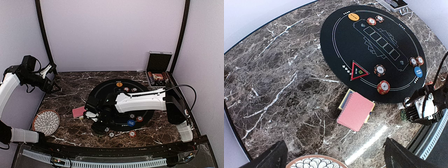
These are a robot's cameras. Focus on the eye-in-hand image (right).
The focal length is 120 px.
more remote of the blue button disc located at x=418, y=71 and the red-backed card deck located at x=356, y=110: The blue button disc.
range delta the spot at x=410, y=7 minus the round black mat located at x=339, y=38: 6.8 inches.
sensor-to-spot at x=366, y=4 distance: 20.2 inches.
lens-to-orange button disc located at x=354, y=16 distance: 18.1 inches.
the spot at x=437, y=82 or the spot at x=420, y=139 nearer camera: The spot at x=420, y=139.
the spot at x=432, y=65 depth: 17.3 inches.
the round black mat located at x=339, y=38 distance from the orange button disc located at x=354, y=16: 6.1 inches.
distance from camera to the spot at x=364, y=12: 19.0 inches.
